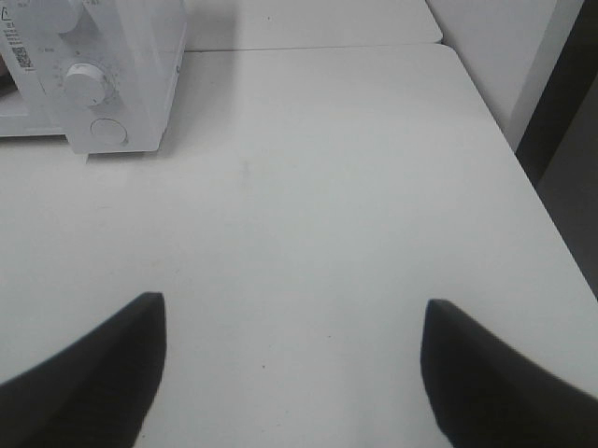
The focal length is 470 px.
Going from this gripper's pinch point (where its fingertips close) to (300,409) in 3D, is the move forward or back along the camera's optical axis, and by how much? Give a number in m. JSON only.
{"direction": "forward", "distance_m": 0.215}

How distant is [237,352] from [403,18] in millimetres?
594

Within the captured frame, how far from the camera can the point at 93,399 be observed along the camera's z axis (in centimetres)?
7.6

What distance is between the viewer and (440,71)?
63.5cm

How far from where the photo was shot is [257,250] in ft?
1.43

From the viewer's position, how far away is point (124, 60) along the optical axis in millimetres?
436

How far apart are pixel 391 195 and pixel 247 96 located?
245 millimetres

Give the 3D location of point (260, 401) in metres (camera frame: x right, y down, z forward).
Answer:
(-0.028, 0.141, 0.341)

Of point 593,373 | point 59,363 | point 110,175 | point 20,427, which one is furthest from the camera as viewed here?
point 110,175

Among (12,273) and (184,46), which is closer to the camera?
(12,273)

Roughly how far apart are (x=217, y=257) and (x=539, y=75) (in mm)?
399

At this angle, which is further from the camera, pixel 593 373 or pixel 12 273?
pixel 12 273

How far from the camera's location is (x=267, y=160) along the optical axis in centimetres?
52.2

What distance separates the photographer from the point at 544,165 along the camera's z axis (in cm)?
111.2

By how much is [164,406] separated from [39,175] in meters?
0.31

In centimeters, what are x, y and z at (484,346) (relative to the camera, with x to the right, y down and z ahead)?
(3.7, 2.8, 9.5)

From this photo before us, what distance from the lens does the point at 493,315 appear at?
0.38 metres

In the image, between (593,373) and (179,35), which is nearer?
(593,373)

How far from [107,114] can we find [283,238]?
0.723 ft

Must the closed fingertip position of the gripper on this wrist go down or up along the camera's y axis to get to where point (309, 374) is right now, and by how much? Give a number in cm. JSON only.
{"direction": "down", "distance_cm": 9.5}

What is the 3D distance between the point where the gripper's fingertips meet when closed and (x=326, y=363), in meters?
0.25

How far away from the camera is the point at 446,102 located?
589 mm

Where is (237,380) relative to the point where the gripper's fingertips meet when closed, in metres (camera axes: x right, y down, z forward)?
(-0.046, 0.099, 0.232)

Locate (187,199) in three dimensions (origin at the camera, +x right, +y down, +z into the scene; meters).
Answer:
(-0.116, -0.008, 0.484)

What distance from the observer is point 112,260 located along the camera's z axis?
0.43 m

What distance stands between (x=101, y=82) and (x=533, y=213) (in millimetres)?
430

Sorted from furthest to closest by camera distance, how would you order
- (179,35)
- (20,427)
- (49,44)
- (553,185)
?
(553,185)
(179,35)
(49,44)
(20,427)
